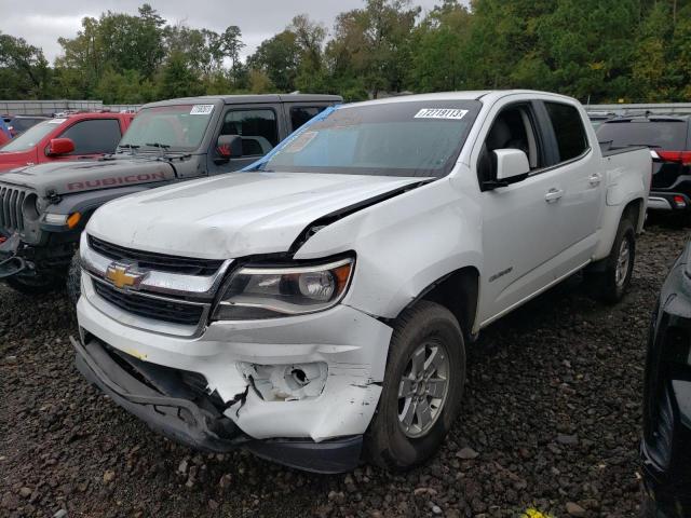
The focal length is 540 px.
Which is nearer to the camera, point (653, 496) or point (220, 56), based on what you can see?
point (653, 496)

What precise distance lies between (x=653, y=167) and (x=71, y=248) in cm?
739

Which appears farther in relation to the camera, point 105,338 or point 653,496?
point 105,338

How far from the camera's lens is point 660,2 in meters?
36.6

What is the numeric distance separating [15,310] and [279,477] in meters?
3.70

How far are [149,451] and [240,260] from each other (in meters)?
1.41

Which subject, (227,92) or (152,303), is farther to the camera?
(227,92)

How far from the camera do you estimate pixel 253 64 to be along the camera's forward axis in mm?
73500

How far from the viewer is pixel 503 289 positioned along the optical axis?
3.17m

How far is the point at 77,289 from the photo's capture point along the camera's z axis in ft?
12.2

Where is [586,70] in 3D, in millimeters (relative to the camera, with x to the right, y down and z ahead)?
(15180, -11852, 34219)

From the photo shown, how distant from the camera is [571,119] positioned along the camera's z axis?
4.20 m

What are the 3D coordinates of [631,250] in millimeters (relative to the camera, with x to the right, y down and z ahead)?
(2584, -73, 4922)

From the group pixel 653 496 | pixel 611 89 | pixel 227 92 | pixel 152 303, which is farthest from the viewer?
pixel 227 92

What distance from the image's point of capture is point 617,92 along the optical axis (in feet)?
110

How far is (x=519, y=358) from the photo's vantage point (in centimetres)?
375

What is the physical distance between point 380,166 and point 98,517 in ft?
7.35

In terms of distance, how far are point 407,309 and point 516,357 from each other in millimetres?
1747

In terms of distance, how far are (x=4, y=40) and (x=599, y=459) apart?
7497 centimetres

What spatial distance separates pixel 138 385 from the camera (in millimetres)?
2385

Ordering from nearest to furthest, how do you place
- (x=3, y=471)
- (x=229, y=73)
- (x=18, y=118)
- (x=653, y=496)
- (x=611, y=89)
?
(x=653, y=496), (x=3, y=471), (x=18, y=118), (x=611, y=89), (x=229, y=73)

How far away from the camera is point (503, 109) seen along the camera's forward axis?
133 inches

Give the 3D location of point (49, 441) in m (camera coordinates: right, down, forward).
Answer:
(-1.62, 1.00, 2.98)
